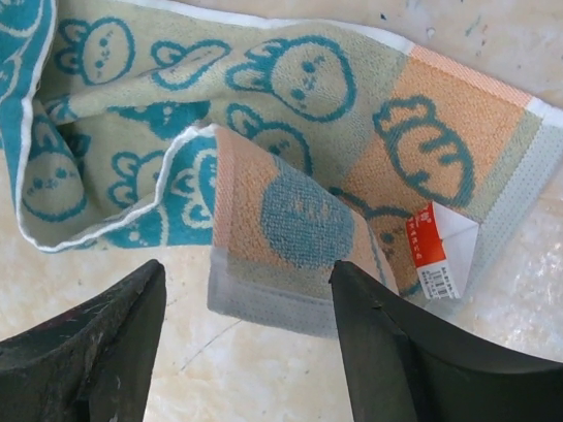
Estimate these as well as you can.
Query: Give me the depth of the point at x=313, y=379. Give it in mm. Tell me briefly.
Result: I'd estimate 258 millimeters.
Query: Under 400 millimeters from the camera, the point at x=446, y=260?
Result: yep
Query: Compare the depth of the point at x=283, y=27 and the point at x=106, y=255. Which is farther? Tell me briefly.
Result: The point at x=106, y=255 is farther.
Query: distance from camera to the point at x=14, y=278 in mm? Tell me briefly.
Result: Its depth is about 336 millimeters.
